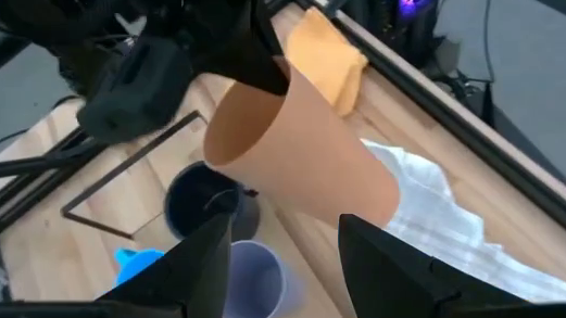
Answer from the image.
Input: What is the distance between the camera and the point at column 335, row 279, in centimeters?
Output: Somewhere near 46.3 cm.
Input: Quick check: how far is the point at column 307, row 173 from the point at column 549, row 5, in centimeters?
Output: I'd say 177.7 cm.
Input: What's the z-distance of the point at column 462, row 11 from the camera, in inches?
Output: I'd estimate 62.7 in.
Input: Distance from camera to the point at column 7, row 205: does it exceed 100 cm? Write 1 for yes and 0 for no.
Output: 0
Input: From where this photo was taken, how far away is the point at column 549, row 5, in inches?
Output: Looks like 59.3 in.
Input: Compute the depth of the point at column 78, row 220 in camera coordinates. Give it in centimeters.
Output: 60.1 cm, roughly.
